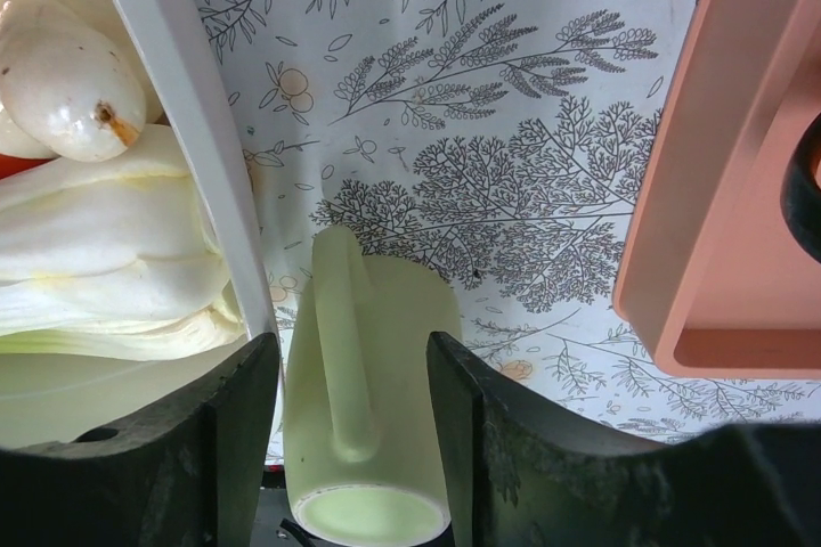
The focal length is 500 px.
**Question:** In comparison to the dark mug @ (804, 202), how is the salmon-pink rectangular tray @ (724, 295) placed relative to the camera: closer or farther?
**Answer:** farther

**Question:** Which lateral side of the fingertips, as seen in the photo, is the salmon-pink rectangular tray @ (724, 295) on?
**Answer:** right

**Question:** In this wrist photo, which way must the dark mug @ (804, 202) be shifted sideways to sit at the horizontal centre?
**Answer:** left

